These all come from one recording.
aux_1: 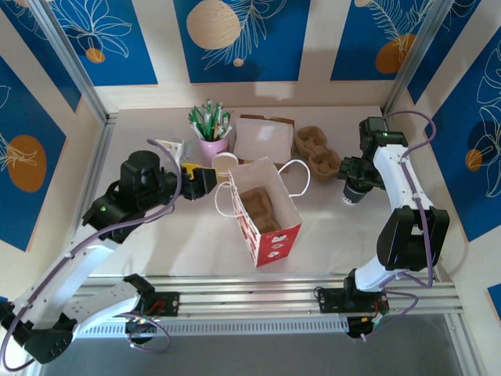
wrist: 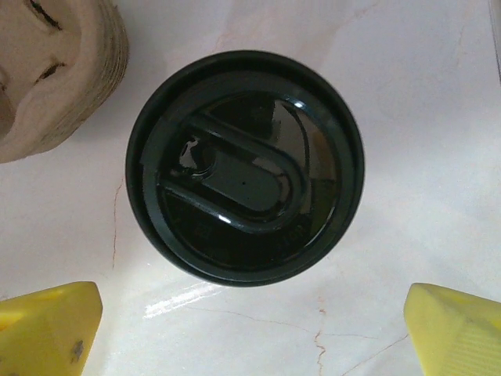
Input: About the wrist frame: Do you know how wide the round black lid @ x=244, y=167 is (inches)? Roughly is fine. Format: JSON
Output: {"estimate_in": 3}
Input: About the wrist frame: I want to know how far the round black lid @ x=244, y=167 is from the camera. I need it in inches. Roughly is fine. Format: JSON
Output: {"estimate_in": 4}
